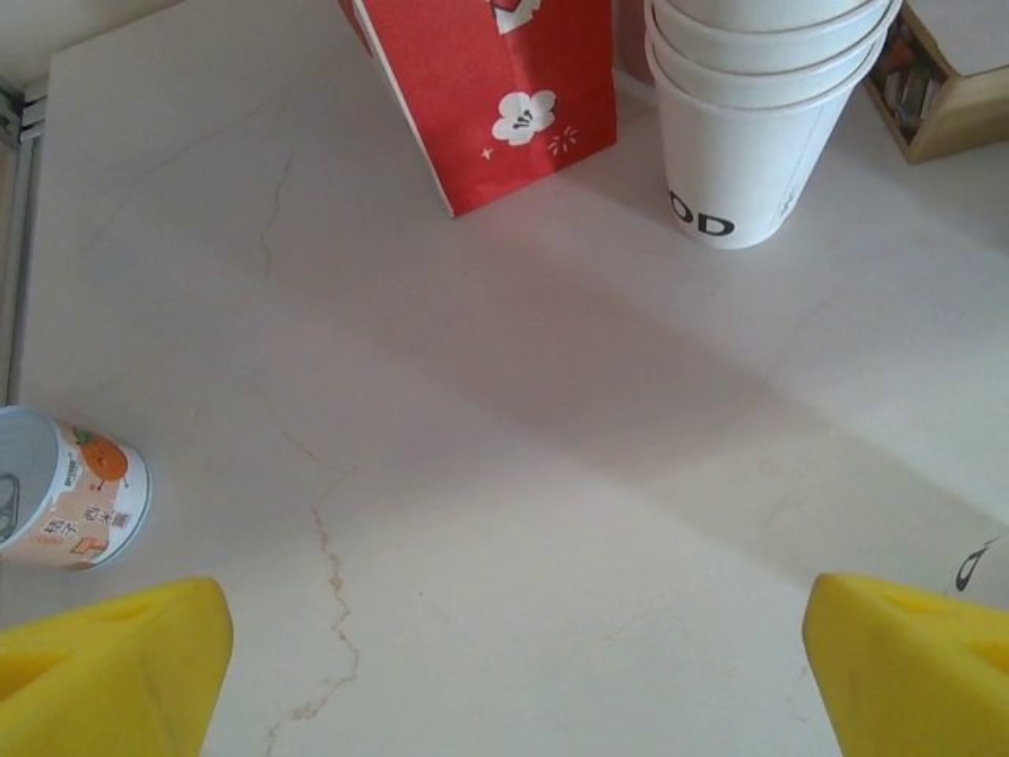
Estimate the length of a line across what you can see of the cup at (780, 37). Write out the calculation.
Real size ~ 6.6 cm
Endpoints: (662, 37), (864, 37)
Size in the image = 864 - 662 = 202 px
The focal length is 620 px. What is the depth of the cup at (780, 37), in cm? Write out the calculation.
Distance = focal length * real size / size in the image = 620 * 6.6 / 202 = 20.3 cm
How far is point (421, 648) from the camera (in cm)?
28.4
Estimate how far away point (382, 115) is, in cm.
41.9
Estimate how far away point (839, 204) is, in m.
0.32
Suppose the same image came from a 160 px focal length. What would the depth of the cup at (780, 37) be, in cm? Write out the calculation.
Distance = focal length * real size / size in the image = 160 * 6.6 / 202 = 5.2 cm
